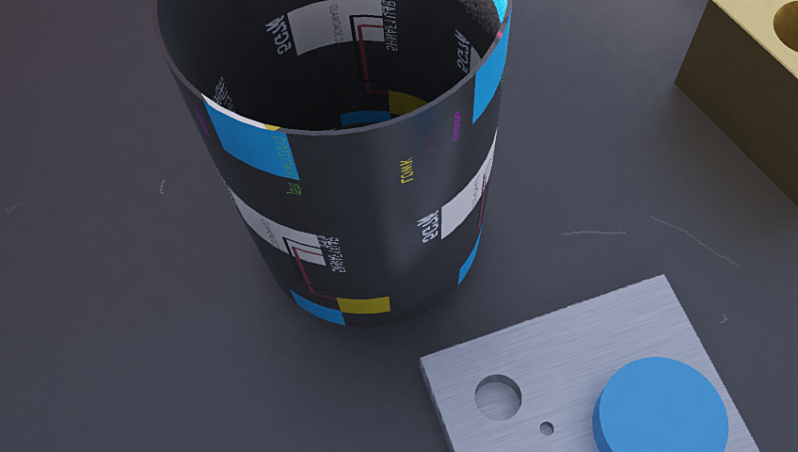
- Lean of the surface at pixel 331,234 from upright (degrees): 1
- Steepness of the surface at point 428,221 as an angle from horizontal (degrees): 89
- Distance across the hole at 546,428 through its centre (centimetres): 0.5
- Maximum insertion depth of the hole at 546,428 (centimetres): 0.4
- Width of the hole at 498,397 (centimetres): 1.5
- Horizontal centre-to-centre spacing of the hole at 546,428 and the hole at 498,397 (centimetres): 1.8
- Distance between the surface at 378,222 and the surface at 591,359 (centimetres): 9.9
